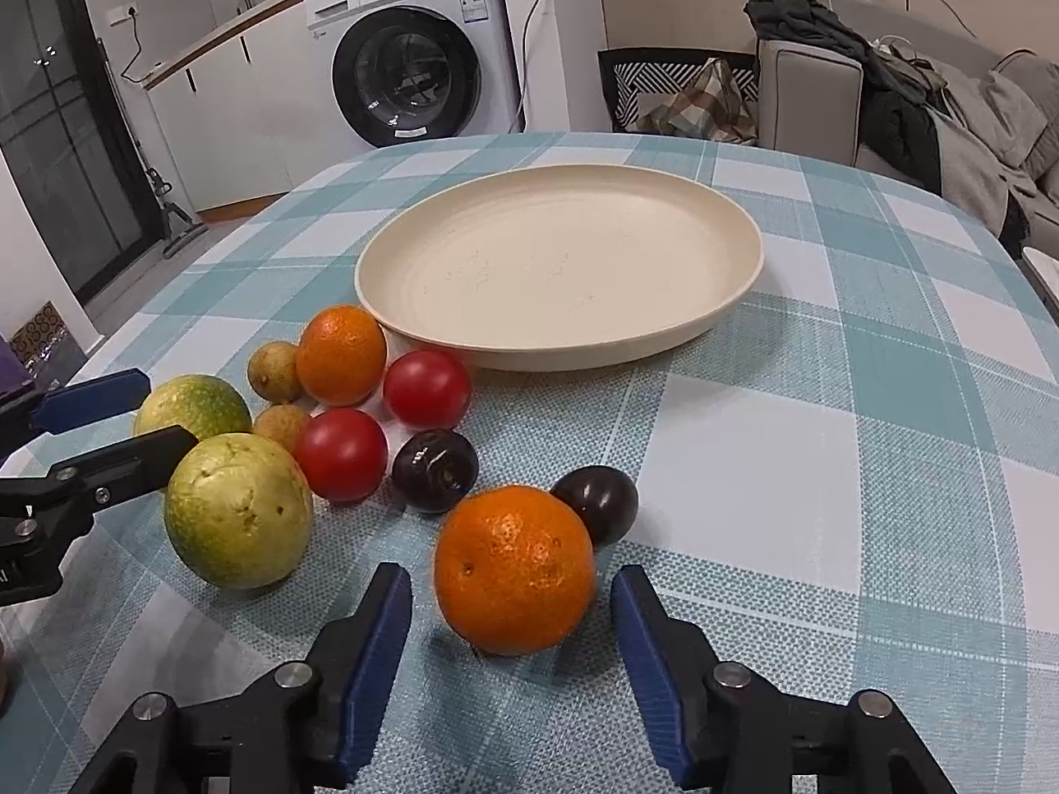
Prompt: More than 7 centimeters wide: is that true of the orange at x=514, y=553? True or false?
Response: False

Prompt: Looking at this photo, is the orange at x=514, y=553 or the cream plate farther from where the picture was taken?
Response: cream plate

